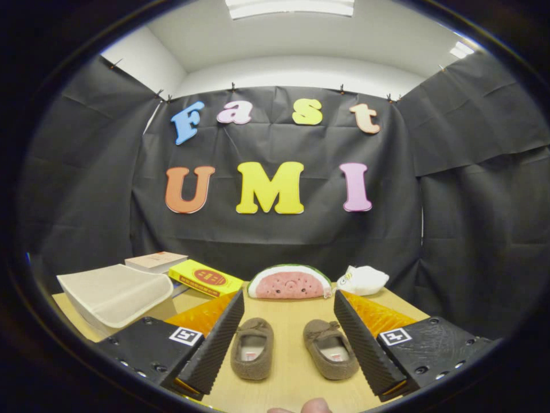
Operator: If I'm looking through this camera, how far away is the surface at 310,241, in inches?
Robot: 35.5
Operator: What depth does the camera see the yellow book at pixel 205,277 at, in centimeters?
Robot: 61.0
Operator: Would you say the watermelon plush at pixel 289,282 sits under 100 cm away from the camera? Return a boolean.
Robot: true
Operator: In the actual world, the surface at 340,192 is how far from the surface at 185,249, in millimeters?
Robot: 924
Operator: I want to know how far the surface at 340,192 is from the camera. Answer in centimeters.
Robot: 92.5
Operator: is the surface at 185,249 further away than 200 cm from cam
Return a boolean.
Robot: false
